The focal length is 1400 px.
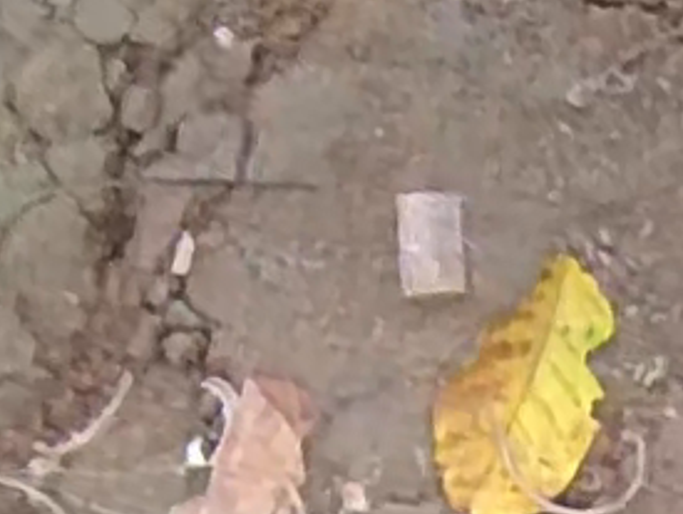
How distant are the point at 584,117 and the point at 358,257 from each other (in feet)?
0.30

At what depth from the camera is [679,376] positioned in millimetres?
431

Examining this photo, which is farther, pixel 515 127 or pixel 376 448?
pixel 515 127

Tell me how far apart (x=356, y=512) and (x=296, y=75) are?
0.16 metres

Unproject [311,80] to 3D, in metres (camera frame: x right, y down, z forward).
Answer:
(-0.010, -0.060, 0.483)

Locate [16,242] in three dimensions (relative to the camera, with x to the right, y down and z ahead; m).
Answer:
(-0.103, -0.005, 0.455)

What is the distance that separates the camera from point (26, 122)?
0.48 meters

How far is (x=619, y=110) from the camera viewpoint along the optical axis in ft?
1.53

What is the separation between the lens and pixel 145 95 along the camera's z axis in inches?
18.98

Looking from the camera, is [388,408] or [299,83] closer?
[388,408]

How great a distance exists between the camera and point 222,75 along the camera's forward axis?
0.49 m

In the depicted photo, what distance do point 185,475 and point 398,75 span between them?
0.15 metres

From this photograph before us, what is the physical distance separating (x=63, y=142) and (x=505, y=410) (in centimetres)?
17.4

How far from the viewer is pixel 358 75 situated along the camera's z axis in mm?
483

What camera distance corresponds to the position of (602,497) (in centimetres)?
41.1

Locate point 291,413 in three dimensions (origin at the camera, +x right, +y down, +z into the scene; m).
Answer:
(-0.015, 0.047, 0.428)

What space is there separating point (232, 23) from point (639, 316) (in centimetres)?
17.8

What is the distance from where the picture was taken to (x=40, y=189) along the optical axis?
0.47 meters

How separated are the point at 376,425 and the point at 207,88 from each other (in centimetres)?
13.6

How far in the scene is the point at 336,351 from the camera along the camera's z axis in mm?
438

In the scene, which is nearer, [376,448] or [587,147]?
[376,448]
